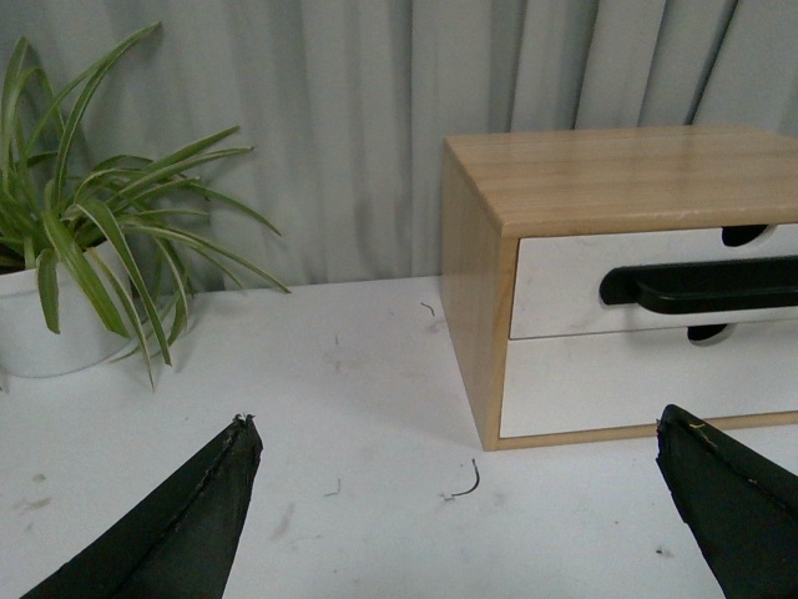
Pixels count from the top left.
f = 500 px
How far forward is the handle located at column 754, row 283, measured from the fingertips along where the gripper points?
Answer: 21.0cm.
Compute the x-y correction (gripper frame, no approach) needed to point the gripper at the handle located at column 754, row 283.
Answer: 22.5cm to the right, then 8.0cm down.
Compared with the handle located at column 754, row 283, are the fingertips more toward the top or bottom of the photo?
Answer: Bottom.
